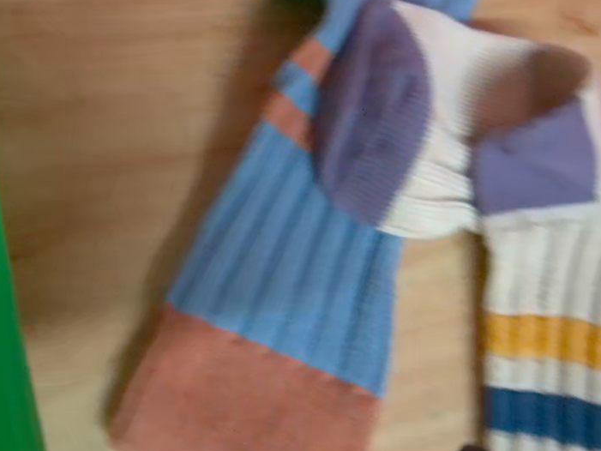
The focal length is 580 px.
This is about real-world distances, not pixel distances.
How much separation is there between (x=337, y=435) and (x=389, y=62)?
112 millimetres

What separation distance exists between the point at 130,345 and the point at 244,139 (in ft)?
0.24

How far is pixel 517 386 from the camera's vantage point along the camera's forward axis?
0.21 metres

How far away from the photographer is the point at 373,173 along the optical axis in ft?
0.65

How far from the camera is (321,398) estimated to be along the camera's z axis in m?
0.18

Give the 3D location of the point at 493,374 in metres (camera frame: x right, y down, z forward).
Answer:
(0.058, 0.043, 0.208)

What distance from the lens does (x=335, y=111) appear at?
0.638 ft

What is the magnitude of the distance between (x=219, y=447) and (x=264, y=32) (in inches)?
5.12

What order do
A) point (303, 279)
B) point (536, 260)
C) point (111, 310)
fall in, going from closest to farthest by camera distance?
point (111, 310)
point (303, 279)
point (536, 260)

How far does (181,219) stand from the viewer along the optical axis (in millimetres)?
182

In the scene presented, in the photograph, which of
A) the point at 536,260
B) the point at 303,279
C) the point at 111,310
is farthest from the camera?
the point at 536,260

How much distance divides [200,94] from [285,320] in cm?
7.5

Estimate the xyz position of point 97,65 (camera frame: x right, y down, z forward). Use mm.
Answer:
(-68, -50, 180)

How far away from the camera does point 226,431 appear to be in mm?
172

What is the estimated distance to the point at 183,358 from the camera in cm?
17.1

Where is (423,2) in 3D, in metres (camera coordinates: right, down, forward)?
(0.046, -0.082, 0.230)

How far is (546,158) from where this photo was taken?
0.20m

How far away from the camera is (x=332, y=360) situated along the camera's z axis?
188 mm

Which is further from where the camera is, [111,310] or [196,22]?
[196,22]

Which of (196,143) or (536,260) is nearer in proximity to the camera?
(196,143)

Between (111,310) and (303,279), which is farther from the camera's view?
(303,279)

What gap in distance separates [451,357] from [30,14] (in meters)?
0.18

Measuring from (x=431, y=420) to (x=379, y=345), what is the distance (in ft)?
0.09
